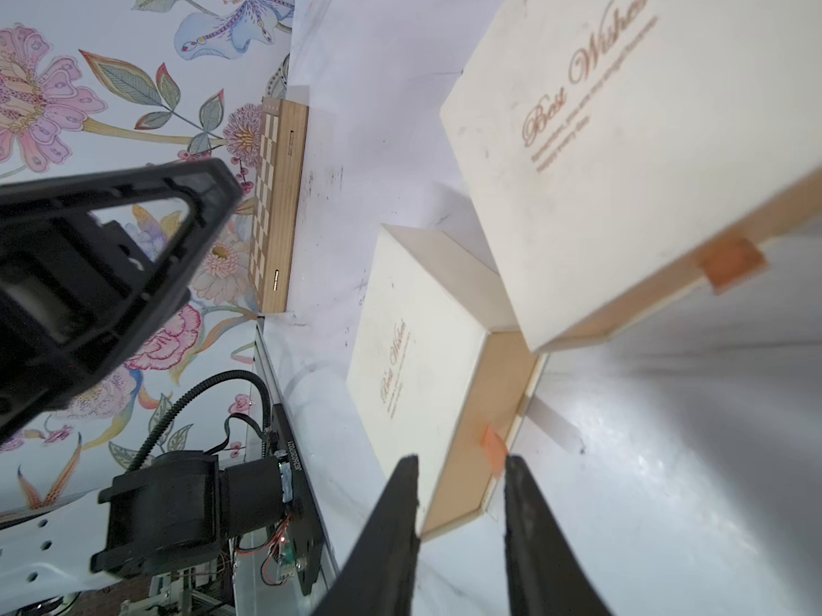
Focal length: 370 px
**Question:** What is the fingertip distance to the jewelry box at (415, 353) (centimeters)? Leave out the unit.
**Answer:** 5.3

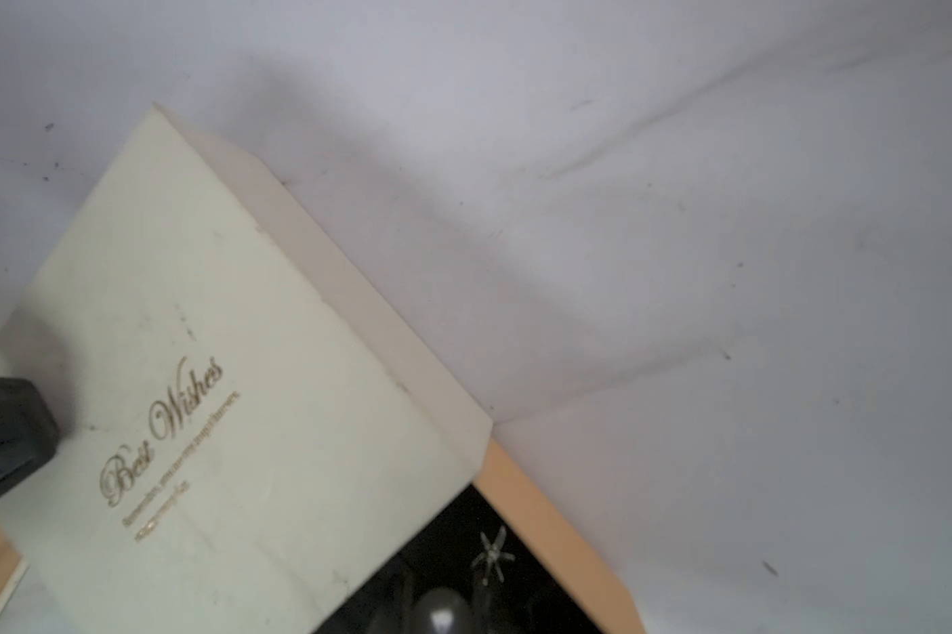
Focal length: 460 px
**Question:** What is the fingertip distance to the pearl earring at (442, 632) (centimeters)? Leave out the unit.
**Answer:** 0.8

